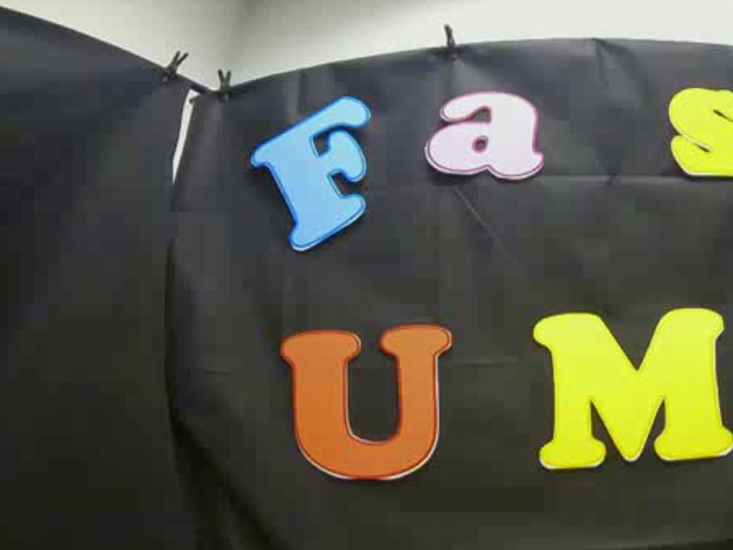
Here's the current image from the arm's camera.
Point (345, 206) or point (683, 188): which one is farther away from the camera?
point (345, 206)
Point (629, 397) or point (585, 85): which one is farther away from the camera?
point (585, 85)
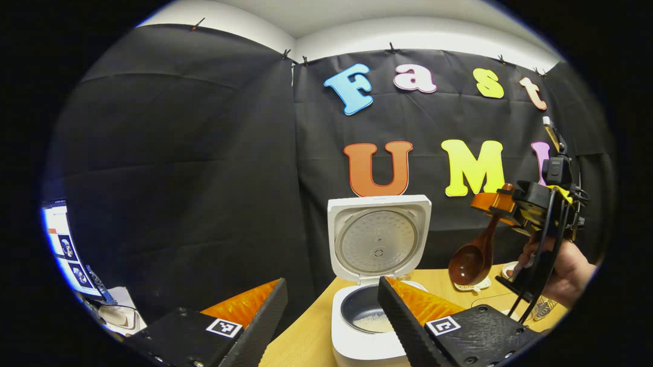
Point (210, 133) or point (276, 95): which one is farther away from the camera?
point (276, 95)
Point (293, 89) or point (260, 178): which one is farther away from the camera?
point (293, 89)
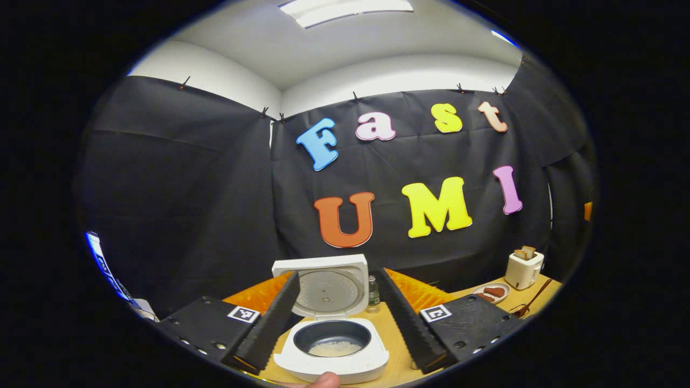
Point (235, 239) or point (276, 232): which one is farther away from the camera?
point (276, 232)
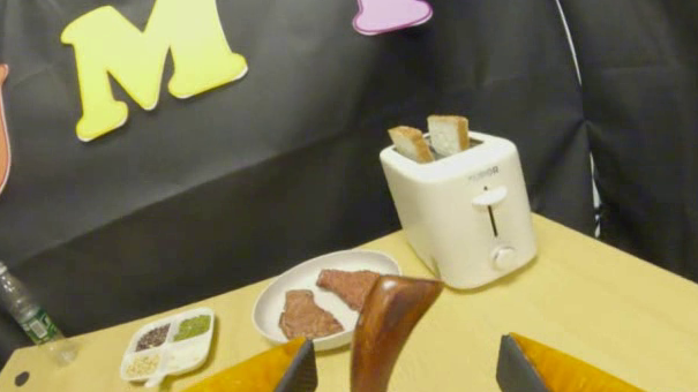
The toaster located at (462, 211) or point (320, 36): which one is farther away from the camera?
point (320, 36)
